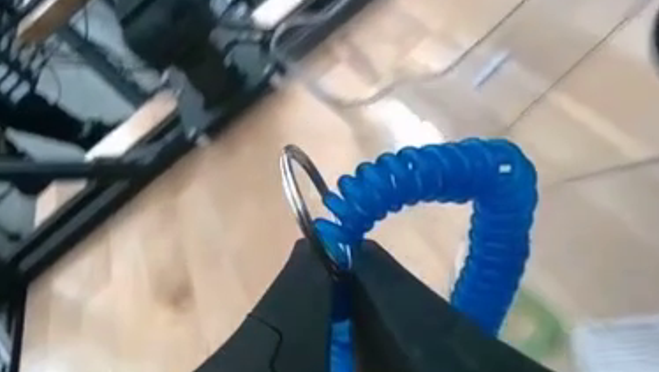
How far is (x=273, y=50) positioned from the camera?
67.5cm

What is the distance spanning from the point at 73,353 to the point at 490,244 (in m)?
0.56

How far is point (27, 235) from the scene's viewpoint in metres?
0.74

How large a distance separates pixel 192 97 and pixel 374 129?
11.23 inches

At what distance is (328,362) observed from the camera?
6.4 centimetres

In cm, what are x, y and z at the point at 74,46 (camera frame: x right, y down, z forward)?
(-91.6, -50.0, 198.0)

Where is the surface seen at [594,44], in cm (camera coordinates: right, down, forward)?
(19.5, -10.4, 43.7)

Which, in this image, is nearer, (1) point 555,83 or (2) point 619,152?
(2) point 619,152

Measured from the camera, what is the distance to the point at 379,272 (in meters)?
0.09

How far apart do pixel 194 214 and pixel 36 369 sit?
0.24 m

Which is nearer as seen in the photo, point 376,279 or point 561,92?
point 376,279

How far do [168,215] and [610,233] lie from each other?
0.44 meters

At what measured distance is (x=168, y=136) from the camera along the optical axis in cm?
68.5

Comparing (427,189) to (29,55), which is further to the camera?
(29,55)

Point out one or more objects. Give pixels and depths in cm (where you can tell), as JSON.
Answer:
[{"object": "blue spring keychain", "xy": [501, 230], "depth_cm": 11.2}, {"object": "metal ring", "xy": [300, 187]}]

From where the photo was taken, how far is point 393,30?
59.5 centimetres

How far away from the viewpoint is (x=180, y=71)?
2.111 ft

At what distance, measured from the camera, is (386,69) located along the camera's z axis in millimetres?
562
